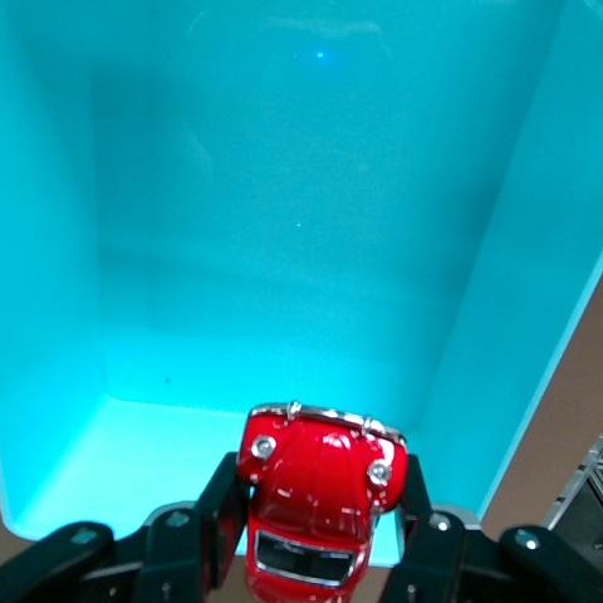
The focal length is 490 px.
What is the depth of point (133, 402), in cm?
33.1
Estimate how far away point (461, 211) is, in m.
0.287
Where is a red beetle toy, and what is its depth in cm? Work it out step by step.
Position in the image: (325, 470)
Edge pixels: (250, 502), (396, 502)
Size in the image = 396 − 250 = 146 px
True size ≈ 3.9 cm
Distance from the camera = focal length × true size / size in the image = 490 × 3.9 / 146 = 13.1 cm
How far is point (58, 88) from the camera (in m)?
0.214
